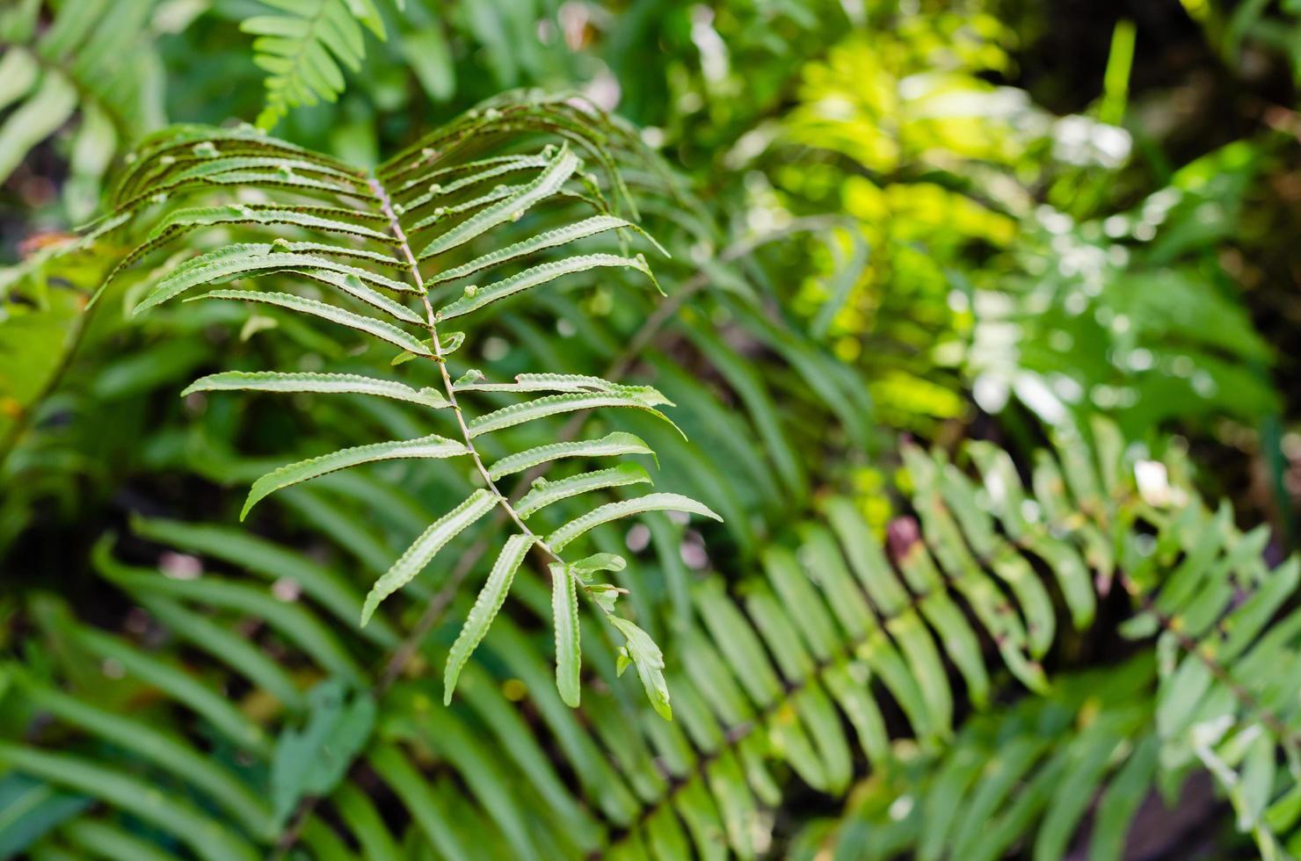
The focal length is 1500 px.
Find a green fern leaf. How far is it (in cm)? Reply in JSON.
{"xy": [316, 387], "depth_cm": 39.2}
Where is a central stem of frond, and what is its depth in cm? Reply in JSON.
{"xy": [442, 365], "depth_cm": 39.5}
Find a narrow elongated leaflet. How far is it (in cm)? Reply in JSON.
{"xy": [246, 267], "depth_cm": 39.6}
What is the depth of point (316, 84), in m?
0.541
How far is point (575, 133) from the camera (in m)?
0.518
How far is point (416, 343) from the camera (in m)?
0.399
